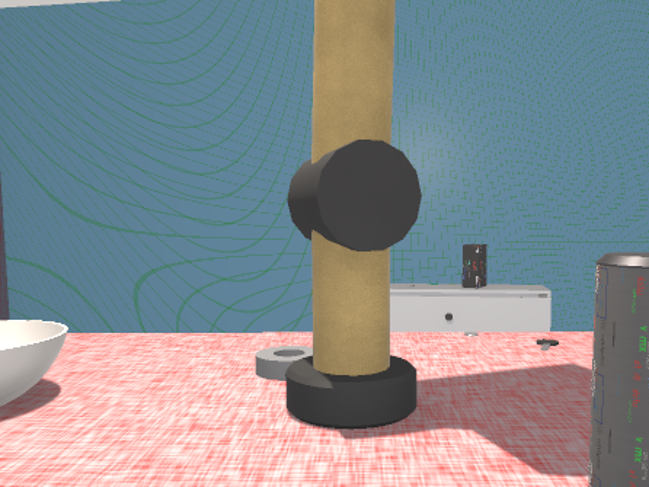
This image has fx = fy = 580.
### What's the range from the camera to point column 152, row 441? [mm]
401

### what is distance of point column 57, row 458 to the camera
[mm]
374

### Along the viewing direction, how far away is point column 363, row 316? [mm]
431

